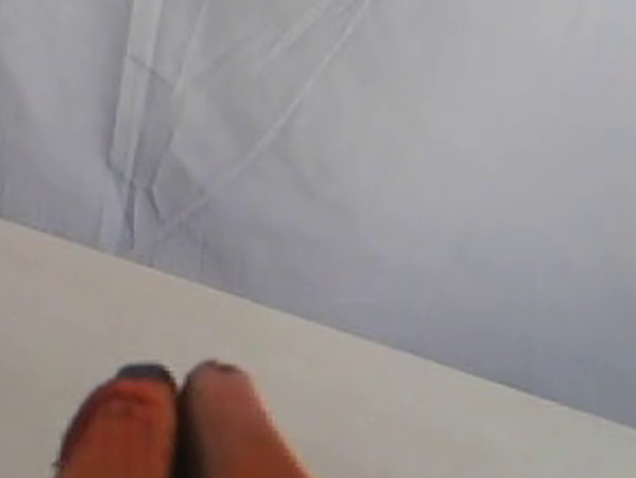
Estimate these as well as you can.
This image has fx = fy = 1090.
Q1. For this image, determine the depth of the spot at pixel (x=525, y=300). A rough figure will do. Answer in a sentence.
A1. From where the picture was taken, the spot at pixel (x=525, y=300) is about 92 cm away.

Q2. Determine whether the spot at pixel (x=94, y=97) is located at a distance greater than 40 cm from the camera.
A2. Yep

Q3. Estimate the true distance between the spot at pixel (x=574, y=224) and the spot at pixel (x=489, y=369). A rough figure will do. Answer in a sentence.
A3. As the crow flies, the spot at pixel (x=574, y=224) to the spot at pixel (x=489, y=369) is 14 cm.

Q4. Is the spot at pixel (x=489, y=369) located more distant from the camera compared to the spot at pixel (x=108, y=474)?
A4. Yep

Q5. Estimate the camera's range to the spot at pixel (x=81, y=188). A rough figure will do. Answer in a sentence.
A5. The distance between the lens and the spot at pixel (x=81, y=188) is 83 cm.

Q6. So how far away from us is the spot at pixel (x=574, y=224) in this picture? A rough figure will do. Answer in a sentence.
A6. The spot at pixel (x=574, y=224) appears at a camera distance of 89 cm.

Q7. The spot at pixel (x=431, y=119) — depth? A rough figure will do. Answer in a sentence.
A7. The spot at pixel (x=431, y=119) is at a depth of 85 cm.

